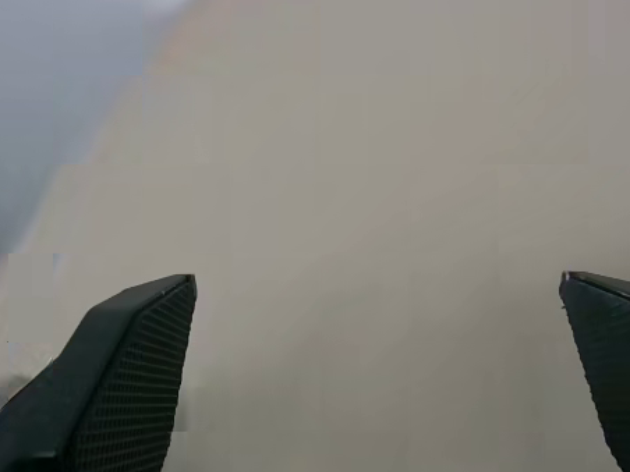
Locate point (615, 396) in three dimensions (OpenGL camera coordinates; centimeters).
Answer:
(4.6, -2.5, -8.4)

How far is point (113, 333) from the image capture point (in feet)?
0.233

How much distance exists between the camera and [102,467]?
6.3 centimetres

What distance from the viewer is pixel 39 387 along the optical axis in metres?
0.063

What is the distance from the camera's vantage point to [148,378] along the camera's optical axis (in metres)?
0.078

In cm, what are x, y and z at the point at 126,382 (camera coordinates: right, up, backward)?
(-2.4, -1.9, -7.0)

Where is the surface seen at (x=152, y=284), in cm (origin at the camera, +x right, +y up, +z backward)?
(-2.7, -0.8, -9.1)

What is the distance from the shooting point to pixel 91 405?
6.1 cm

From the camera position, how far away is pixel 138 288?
89 mm

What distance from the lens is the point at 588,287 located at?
92 millimetres

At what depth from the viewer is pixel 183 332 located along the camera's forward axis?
0.096 metres

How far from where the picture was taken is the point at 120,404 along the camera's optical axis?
0.223 feet
